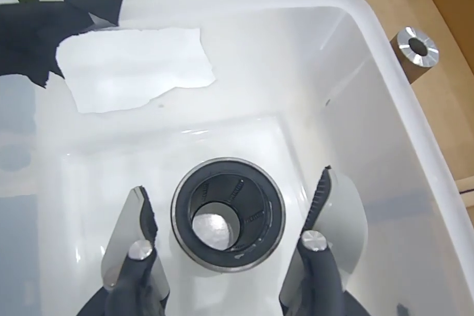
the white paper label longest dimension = 7 centimetres.
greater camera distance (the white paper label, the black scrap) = The white paper label.
